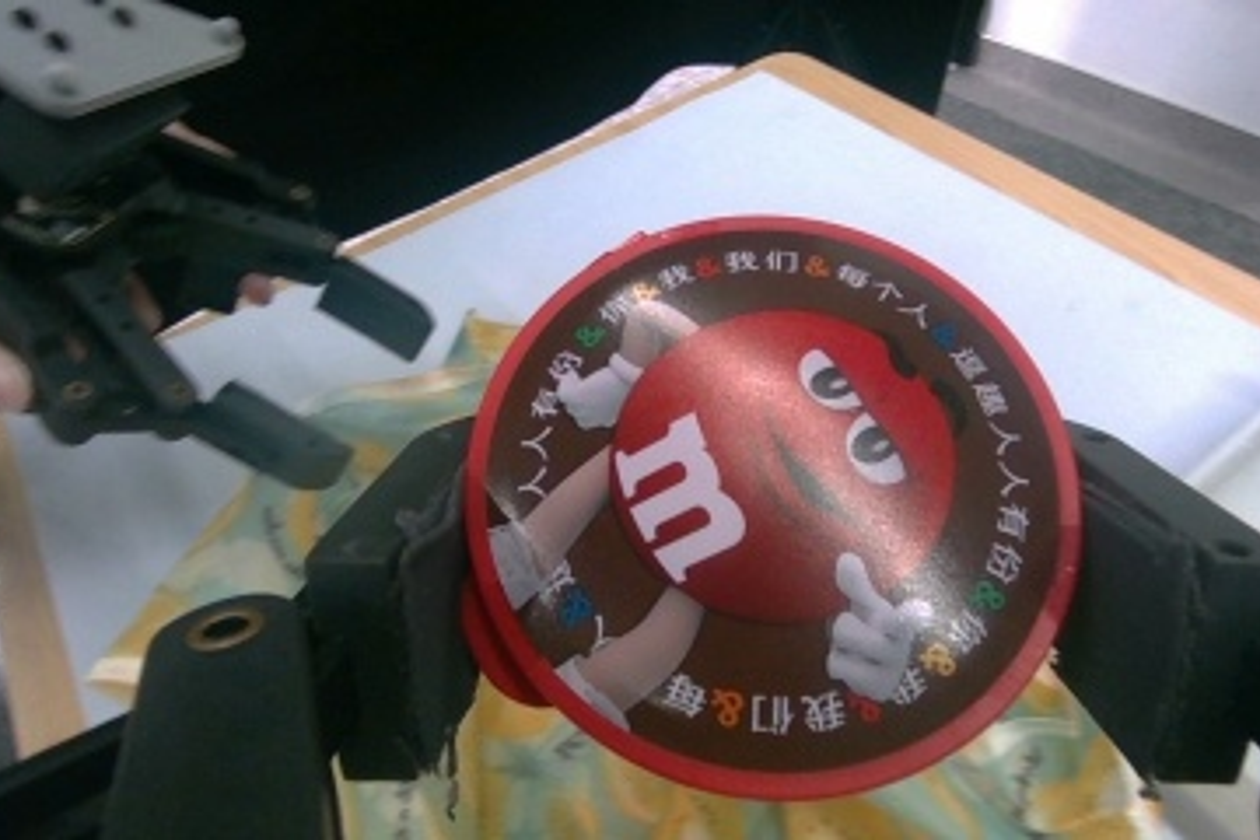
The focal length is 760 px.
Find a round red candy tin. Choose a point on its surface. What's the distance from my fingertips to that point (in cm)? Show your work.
Where the fingertips would meet: pixel (751, 477), depth ≈ 11.2 cm
Round red candy tin: pixel (764, 502), depth ≈ 8.2 cm
Ahead = object depth − fingertip depth = 8.2 − 11.2 = -3.0 cm
Right of the fingertips ≈ -0.1 cm
Down from the fingertips ≈ 0.0 cm
Distance = √(ahead² + right² + down²) = √((-3.0)² + (-0.1)² + 0.0²) = 3.0 cm
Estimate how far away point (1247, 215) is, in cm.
137.5
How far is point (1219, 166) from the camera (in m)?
1.427
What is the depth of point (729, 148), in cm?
48.3
